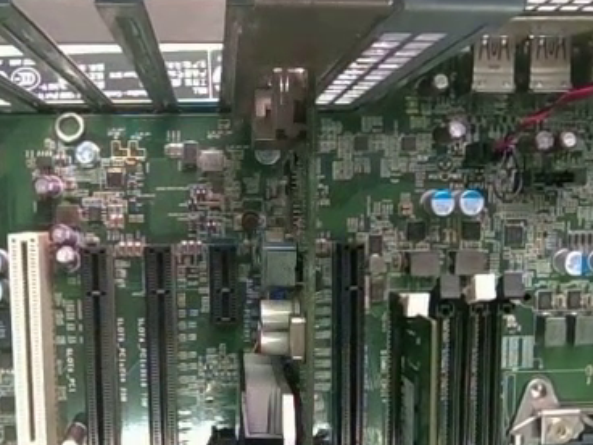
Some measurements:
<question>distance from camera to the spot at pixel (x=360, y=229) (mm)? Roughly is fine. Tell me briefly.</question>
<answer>The depth at the spot at pixel (x=360, y=229) is 215mm.</answer>
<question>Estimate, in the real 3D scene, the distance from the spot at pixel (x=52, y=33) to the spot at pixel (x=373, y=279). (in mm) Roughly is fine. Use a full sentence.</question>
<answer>From the spot at pixel (x=52, y=33) to the spot at pixel (x=373, y=279) it is 134mm.</answer>
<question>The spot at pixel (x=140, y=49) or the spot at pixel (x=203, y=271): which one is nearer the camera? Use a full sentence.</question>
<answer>The spot at pixel (x=140, y=49) and the spot at pixel (x=203, y=271) differ in depth, and the closer of them is the spot at pixel (x=140, y=49).</answer>
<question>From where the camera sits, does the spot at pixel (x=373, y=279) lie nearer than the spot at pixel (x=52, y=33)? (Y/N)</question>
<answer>N.</answer>
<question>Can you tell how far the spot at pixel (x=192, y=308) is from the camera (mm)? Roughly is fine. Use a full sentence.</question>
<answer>The spot at pixel (x=192, y=308) has a depth from the camera of 207mm.</answer>
